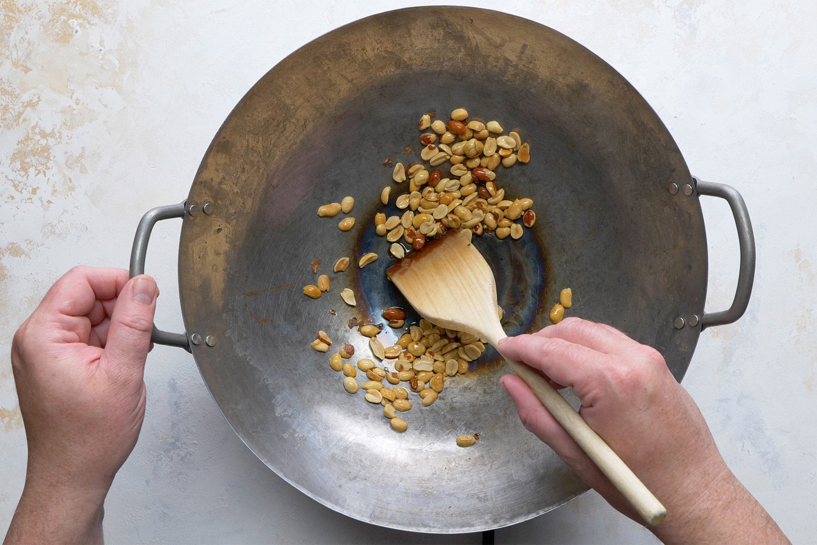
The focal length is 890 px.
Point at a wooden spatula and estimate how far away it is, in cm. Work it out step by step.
Pixel: (487, 327)
Opposite edges: (420, 251), (661, 520)
Span in pixels = sqrt((661 - 420)^2 + (520 - 251)^2) = 361 px
True span: about 26.0 cm
Distance = focal length * true span / span in pixels = 890 * 26.0 / 361 = 64.1 cm
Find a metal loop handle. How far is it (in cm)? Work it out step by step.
Pixel: (744, 253)
Opposite edges: (730, 186), (736, 320)
Span in pixels = sqrt((736 - 730)^2 + (320 - 186)^2) = 134 px
True span: about 8.8 cm
Distance = focal length * true span / span in pixels = 890 * 8.8 / 134 = 58.4 cm
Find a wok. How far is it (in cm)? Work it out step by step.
Pixel: (342, 154)
Opposite edges: (204, 374), (665, 129)
Span in pixels = sqrt((665 - 204)^2 + (374 - 129)^2) = 522 px
True span: about 37.1 cm
Distance = focal length * true span / span in pixels = 890 * 37.1 / 522 = 63.3 cm
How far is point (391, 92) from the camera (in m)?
0.644
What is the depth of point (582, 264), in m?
0.667
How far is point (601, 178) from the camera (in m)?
0.648
